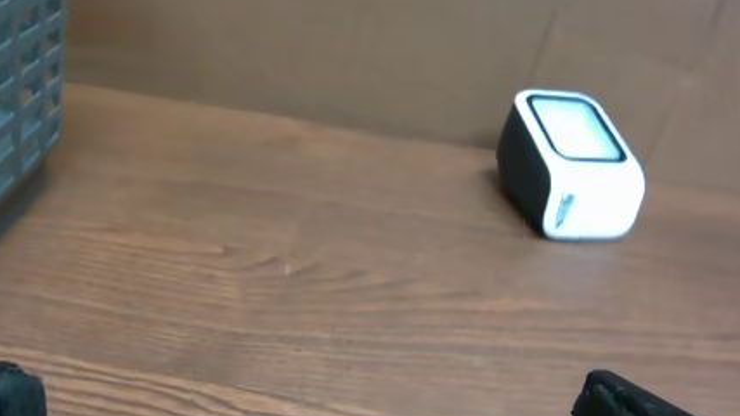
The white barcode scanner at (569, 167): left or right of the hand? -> Right, I think.
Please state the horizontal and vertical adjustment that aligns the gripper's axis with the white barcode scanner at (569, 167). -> Go 0.212 m right and 0.105 m down.
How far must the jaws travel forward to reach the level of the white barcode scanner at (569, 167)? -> Around 0.344 m to go.
